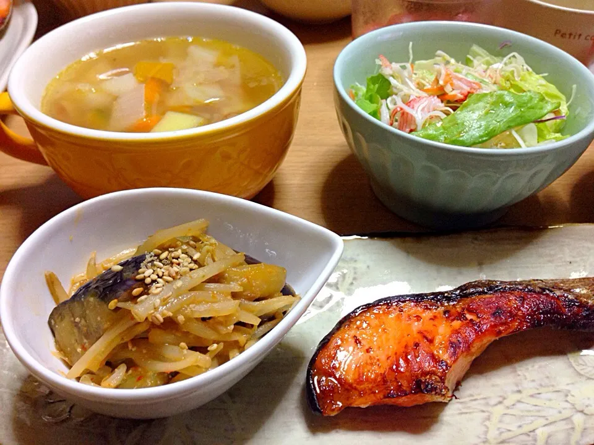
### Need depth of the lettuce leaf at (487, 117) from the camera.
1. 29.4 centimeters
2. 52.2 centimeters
1

